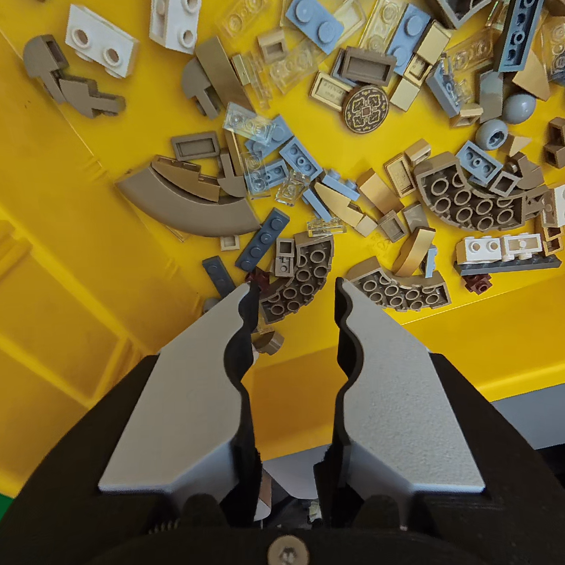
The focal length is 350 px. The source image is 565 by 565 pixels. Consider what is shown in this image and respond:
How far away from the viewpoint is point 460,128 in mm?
132

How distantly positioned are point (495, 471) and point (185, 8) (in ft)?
0.439

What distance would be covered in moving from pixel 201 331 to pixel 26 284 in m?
0.046

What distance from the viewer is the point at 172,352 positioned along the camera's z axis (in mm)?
96

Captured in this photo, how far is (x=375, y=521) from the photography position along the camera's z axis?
5.3cm

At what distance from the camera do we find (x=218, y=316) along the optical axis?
0.362 ft

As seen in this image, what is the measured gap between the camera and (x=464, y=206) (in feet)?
0.458

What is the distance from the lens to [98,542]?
53mm

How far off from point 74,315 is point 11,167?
4.2cm

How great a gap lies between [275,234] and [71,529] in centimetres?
11.7

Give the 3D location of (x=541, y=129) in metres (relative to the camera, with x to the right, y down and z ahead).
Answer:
(0.098, -0.056, 0.133)

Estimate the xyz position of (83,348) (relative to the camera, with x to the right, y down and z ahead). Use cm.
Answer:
(-5.8, 2.1, 10.4)

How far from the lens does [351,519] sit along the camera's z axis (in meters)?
0.209

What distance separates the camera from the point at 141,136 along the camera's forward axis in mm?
131

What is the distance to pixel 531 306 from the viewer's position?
0.547 ft

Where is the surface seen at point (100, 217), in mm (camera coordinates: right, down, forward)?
(-62, -21, 126)
